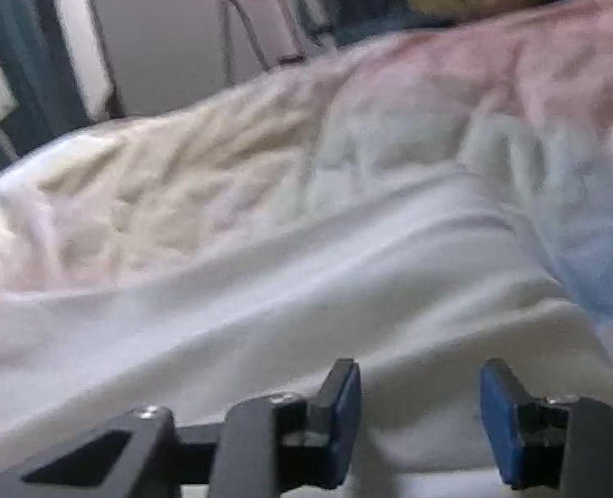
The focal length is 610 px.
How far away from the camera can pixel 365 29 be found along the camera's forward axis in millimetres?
1352

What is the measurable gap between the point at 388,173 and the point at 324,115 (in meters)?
0.12

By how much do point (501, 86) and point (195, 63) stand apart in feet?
5.24

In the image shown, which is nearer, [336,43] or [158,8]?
[336,43]

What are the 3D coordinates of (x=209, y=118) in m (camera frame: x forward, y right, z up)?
(0.577, -0.095, 0.124)

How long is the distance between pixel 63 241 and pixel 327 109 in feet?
0.85

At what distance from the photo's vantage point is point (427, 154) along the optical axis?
405mm

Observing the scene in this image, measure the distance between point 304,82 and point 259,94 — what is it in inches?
1.87

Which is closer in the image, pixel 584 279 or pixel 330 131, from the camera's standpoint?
pixel 584 279

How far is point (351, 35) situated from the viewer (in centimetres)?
135.7

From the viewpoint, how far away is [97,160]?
602mm

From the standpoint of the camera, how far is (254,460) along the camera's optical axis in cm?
8.1

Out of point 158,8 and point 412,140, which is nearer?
point 412,140

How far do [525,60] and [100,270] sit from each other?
14.63 inches

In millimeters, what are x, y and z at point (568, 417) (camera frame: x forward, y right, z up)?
(91, 42, -28)

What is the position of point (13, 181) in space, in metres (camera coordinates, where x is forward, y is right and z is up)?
(0.627, -0.331, 0.071)

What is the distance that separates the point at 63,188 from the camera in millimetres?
582

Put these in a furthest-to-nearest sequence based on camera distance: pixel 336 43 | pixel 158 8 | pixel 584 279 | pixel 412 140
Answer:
pixel 158 8 > pixel 336 43 > pixel 412 140 > pixel 584 279

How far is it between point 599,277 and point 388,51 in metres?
0.35

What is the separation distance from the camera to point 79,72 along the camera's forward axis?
1136 millimetres

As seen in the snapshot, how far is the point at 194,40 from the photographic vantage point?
72.13 inches

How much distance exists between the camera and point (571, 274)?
0.854 ft

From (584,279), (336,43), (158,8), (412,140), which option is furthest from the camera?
(158,8)
